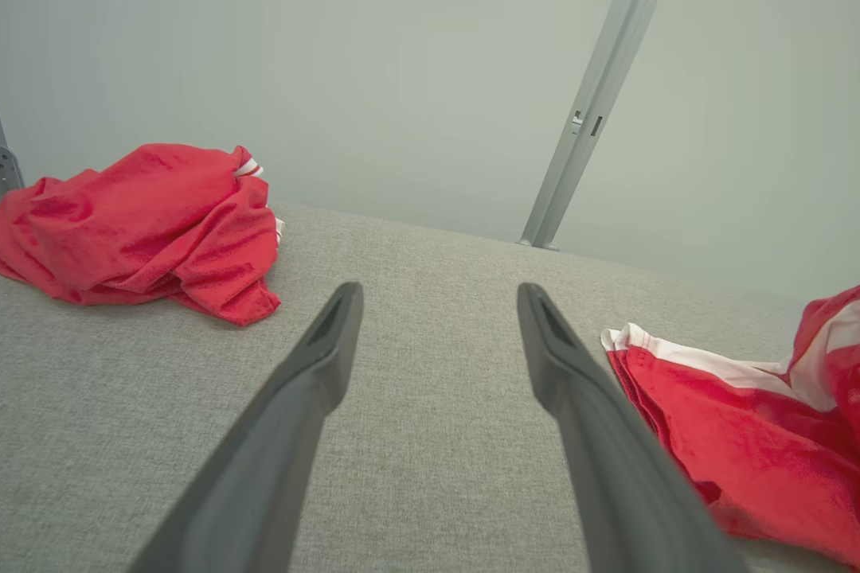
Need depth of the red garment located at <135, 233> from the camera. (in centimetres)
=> approximately 22.6 centimeters
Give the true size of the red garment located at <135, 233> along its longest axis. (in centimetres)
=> approximately 19.8 centimeters
